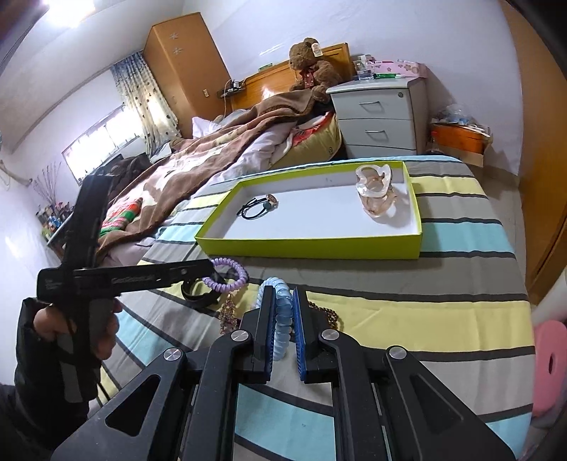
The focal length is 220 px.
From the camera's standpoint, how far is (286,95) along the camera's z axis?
3.459ft

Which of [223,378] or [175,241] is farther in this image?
[175,241]

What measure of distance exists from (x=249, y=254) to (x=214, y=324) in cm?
9.6

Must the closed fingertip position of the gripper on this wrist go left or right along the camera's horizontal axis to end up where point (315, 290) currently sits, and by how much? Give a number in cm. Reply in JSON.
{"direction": "right", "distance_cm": 3.2}

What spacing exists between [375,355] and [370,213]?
0.673 ft

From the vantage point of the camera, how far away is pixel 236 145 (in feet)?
3.230

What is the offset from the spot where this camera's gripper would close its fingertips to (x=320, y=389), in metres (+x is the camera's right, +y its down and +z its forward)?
(0.028, 0.078, 0.005)

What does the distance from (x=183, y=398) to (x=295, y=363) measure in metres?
0.126

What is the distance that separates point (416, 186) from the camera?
260 millimetres

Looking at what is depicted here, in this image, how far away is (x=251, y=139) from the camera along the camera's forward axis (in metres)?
0.839

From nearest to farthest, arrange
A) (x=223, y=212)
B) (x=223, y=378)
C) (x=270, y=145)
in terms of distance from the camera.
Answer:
(x=223, y=378) → (x=223, y=212) → (x=270, y=145)

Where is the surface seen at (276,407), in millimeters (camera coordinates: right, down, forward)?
(-4, 132, 132)

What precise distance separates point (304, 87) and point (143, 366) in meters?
1.392

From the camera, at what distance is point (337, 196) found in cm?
30.2

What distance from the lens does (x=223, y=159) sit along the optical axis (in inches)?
36.40

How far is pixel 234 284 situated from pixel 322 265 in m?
0.097

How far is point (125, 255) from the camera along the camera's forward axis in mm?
565

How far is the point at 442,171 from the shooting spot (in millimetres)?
263

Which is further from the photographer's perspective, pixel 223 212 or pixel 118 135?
pixel 118 135

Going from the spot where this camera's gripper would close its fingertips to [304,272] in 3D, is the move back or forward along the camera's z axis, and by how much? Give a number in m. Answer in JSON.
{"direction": "forward", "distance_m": 0.098}

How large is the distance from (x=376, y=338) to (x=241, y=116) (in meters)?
1.493

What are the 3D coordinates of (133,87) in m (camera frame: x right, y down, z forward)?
(-1.848, -1.874, 1.729)

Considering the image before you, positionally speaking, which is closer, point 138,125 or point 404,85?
point 404,85

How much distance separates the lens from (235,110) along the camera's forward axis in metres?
2.026

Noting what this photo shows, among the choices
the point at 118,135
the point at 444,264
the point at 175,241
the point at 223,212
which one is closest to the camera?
the point at 444,264

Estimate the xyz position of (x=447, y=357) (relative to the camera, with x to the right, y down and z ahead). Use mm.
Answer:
(124, 89, 109)

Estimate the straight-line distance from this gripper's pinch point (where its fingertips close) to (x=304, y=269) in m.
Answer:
0.102
